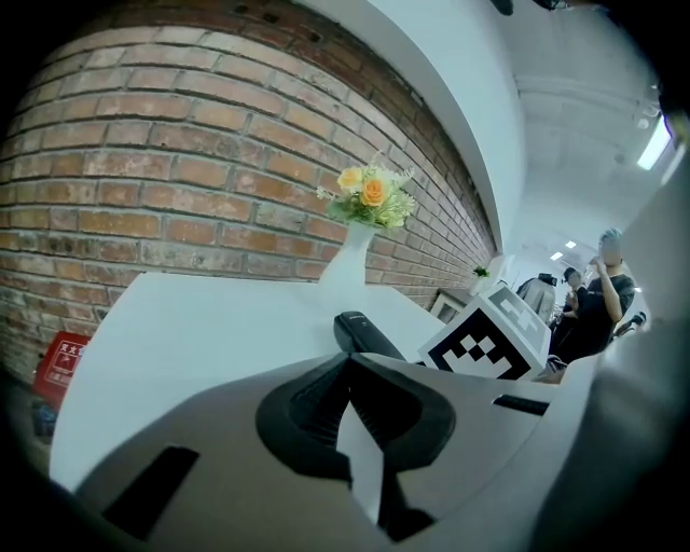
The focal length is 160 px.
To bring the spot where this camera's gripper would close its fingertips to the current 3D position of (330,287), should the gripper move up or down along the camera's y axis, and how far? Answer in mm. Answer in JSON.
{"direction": "up", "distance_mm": 30}

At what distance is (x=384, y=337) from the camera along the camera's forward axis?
0.235m

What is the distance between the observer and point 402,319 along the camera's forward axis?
43.5 centimetres

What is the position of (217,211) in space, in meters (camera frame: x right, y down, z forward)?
(-0.252, -0.126, 0.260)

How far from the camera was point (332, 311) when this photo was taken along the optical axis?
1.089ft

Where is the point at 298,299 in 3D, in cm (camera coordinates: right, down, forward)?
(-10.7, 5.3, 35.6)

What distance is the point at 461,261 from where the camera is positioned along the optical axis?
3.693ft

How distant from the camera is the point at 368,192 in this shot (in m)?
0.208

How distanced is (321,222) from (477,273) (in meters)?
1.459

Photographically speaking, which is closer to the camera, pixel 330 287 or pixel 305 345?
pixel 305 345

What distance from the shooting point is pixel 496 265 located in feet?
6.594

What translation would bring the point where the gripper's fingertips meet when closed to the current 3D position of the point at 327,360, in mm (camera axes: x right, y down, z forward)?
(-20, 1, -13)

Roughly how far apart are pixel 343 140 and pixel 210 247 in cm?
38.6

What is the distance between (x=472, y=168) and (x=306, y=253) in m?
0.850

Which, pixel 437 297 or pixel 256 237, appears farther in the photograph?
pixel 437 297

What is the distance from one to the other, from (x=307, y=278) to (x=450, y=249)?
888mm

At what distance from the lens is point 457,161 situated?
58.9cm

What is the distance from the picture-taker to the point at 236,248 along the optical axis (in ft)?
1.021

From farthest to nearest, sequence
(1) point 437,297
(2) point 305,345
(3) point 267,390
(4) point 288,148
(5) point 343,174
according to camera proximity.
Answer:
(1) point 437,297, (4) point 288,148, (2) point 305,345, (5) point 343,174, (3) point 267,390

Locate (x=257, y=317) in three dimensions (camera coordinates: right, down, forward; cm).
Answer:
(-15.3, 7.3, 25.7)

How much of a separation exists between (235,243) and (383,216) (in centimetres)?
30.1

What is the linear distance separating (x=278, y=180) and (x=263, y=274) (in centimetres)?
21.7

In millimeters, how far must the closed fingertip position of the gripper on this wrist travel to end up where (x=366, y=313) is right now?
301

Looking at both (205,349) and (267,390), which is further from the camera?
(205,349)

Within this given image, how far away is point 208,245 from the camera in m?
0.275

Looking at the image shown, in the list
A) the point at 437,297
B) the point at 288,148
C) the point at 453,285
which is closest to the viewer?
the point at 288,148

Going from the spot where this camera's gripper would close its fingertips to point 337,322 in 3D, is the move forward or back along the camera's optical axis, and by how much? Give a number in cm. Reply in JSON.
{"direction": "forward", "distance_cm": 14.1}
